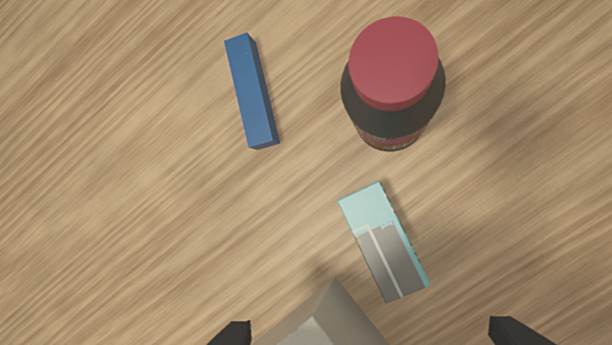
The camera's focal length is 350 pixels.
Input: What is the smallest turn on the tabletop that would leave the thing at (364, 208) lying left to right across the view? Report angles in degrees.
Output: about 65°
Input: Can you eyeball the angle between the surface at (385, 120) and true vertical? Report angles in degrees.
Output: about 24°
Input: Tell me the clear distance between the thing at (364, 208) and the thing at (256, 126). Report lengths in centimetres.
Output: about 5.4 centimeters
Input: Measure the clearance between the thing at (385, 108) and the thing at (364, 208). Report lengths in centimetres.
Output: about 1.8 centimeters
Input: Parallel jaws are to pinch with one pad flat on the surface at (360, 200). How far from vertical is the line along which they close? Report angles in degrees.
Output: about 0°
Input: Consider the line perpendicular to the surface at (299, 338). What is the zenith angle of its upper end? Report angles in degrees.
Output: about 0°
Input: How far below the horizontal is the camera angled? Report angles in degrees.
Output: about 77°
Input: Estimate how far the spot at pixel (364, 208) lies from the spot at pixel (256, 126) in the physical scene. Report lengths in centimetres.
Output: about 8.3 centimeters
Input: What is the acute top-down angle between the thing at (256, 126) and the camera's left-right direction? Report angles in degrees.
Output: about 76°
